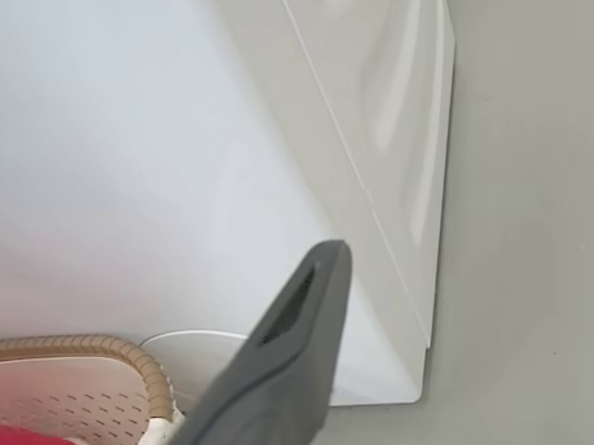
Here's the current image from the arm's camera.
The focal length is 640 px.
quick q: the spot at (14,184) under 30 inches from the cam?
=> Yes
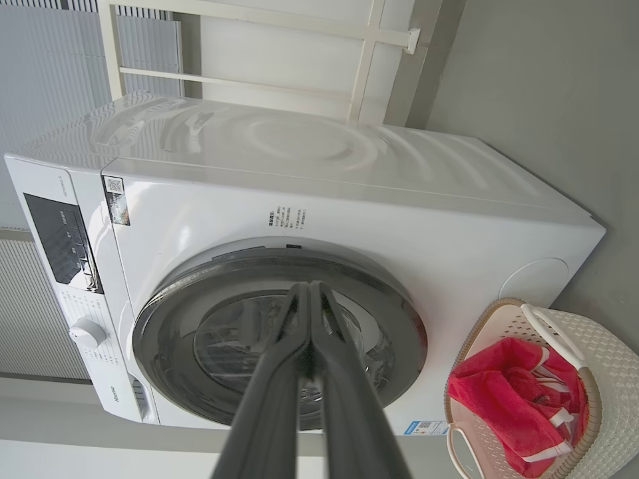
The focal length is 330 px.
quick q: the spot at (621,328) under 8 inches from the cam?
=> No
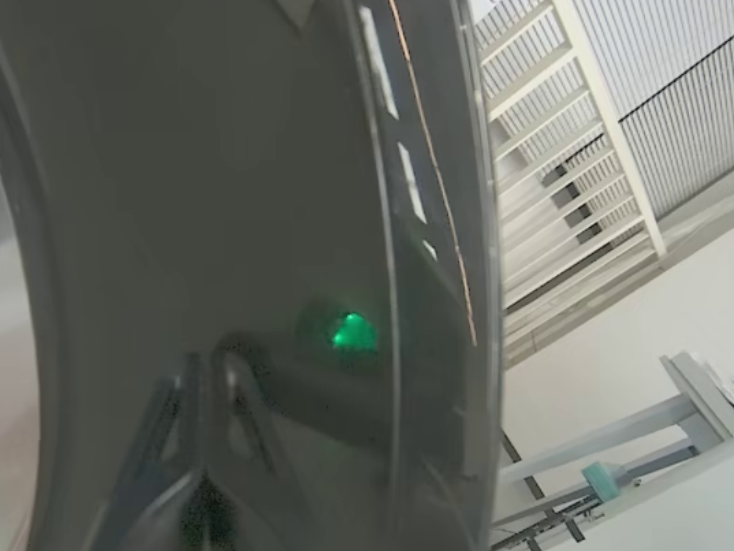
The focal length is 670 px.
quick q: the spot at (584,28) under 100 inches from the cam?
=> Yes
